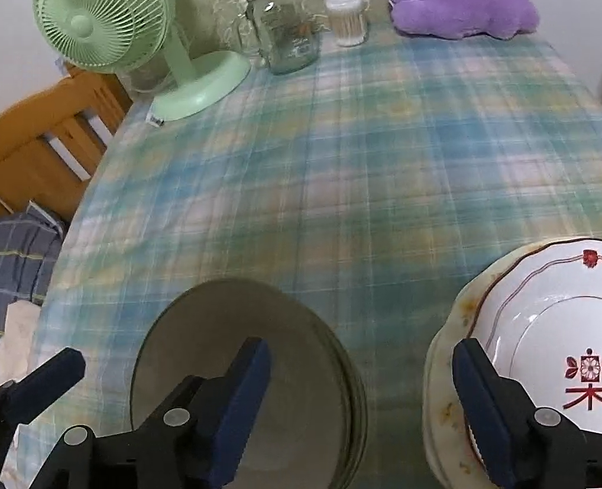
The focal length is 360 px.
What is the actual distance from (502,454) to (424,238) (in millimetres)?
230

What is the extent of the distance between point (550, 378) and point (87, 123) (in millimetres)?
908

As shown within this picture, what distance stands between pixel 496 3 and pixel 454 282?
16.70 inches

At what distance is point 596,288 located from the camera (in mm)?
179

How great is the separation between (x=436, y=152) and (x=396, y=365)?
207 millimetres

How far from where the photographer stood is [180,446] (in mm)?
70

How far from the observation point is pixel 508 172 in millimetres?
290

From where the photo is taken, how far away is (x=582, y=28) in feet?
1.42

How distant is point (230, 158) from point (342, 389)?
329 mm

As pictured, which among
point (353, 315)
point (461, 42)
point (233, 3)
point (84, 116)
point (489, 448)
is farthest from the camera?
point (84, 116)

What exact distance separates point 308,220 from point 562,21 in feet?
1.98

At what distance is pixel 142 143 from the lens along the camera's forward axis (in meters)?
0.49

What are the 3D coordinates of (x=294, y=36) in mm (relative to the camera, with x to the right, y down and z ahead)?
(-18, -277, 433)

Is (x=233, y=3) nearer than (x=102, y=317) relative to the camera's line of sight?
No

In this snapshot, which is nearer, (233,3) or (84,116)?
(233,3)

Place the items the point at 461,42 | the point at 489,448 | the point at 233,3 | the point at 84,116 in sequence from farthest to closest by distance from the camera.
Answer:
the point at 84,116 > the point at 233,3 > the point at 461,42 > the point at 489,448

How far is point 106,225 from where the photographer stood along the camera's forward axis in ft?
1.36

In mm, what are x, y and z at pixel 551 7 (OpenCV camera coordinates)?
(413, -427, 422)

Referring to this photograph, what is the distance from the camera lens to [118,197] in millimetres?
438

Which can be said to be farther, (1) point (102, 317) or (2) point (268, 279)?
(1) point (102, 317)

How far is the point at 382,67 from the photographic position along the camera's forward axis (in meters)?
0.43

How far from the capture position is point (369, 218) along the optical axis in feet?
1.00

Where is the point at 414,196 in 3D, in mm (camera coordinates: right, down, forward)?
(98, -42, 305)
